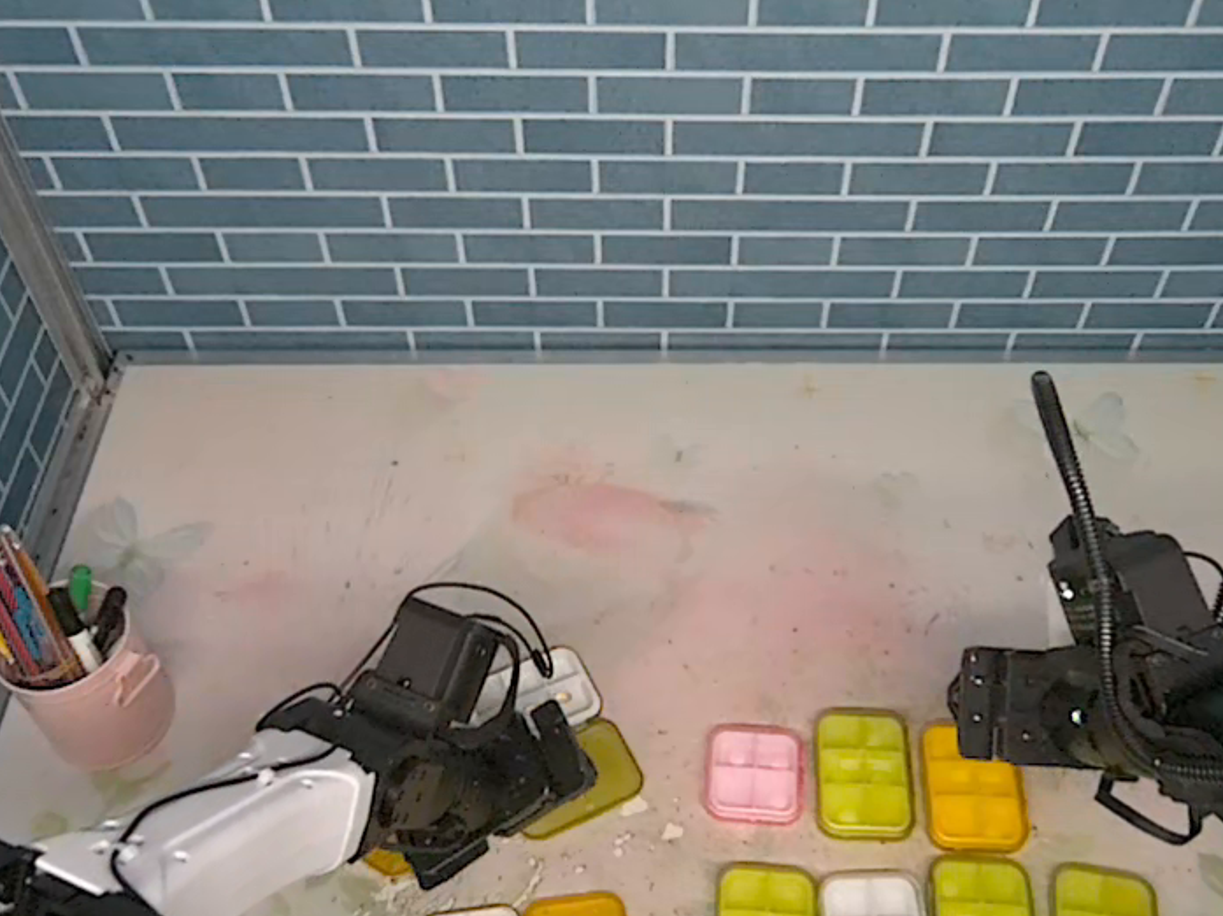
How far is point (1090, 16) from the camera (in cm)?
100.0
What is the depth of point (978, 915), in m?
0.886
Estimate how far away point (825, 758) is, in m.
0.958
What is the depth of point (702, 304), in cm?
122.8
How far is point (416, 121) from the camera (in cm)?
106.7
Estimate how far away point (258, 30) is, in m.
1.008
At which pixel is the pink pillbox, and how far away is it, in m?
(750, 776), 0.949 m
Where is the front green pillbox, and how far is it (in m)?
(765, 913), 0.882 m
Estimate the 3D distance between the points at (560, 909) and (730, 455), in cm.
43.7
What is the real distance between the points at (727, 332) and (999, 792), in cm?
51.8
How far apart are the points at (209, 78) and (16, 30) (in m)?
0.144
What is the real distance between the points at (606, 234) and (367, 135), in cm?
22.2
